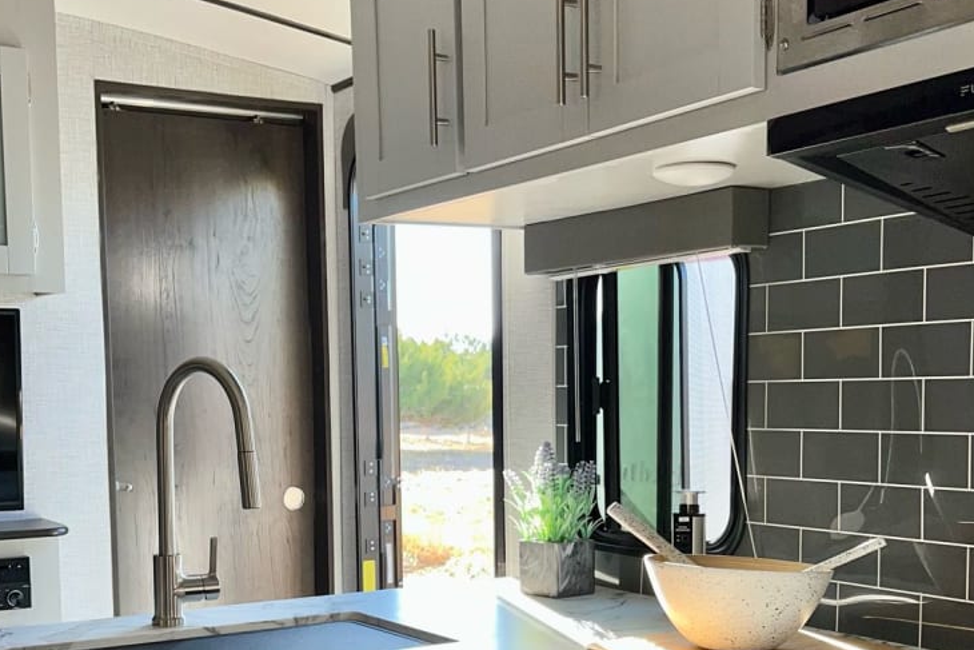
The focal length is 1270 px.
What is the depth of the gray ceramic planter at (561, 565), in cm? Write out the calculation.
Edge pixels: (518, 569), (594, 569)
True size ≈ 15.8 cm
Apparent size = 594 - 518 = 76 px
Distance from the camera = focal length · true size / apparent size = 1270 · 15.8 / 76 = 264.0 cm
